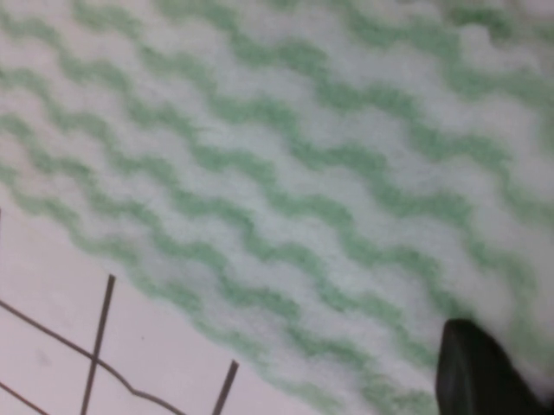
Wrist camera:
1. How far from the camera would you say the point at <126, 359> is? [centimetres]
Looks like 20.2cm.
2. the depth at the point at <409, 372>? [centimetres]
Its depth is about 17.9cm.
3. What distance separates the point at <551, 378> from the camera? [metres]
0.093m, roughly.
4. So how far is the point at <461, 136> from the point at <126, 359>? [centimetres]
About 14.4cm.
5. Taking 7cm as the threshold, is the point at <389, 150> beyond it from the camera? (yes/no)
Yes
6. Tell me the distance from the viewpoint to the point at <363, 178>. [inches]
The depth is 6.5in.
